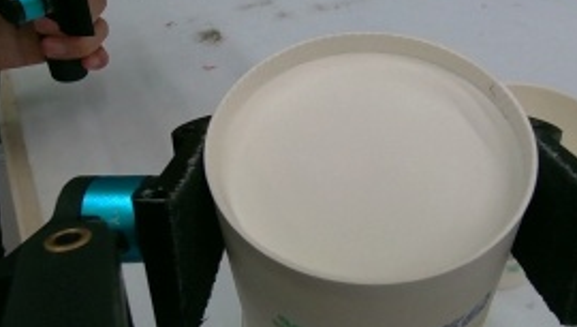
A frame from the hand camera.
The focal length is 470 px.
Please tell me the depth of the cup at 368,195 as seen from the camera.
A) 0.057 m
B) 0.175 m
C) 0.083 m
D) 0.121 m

C)

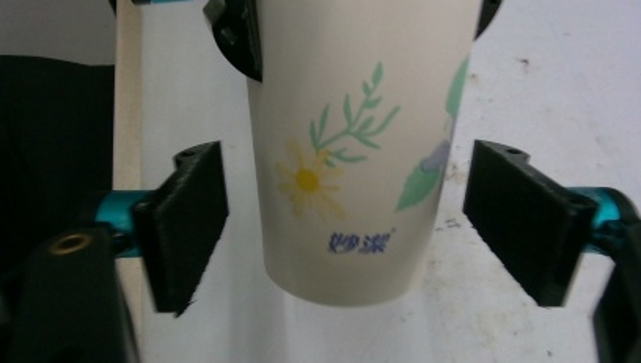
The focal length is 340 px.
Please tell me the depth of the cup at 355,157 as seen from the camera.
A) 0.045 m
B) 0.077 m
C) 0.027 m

B)

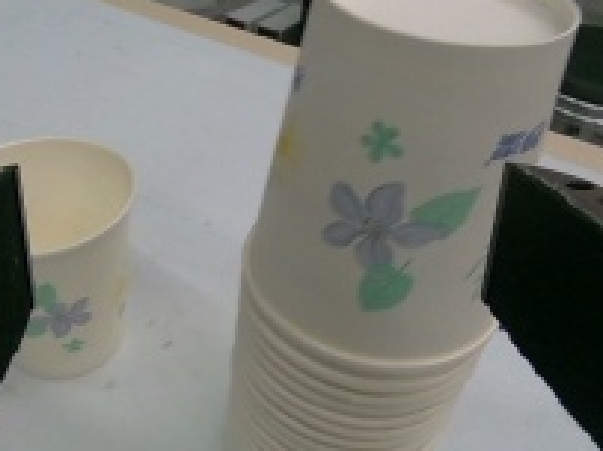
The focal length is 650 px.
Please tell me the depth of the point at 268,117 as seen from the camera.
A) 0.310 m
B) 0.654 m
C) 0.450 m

C)

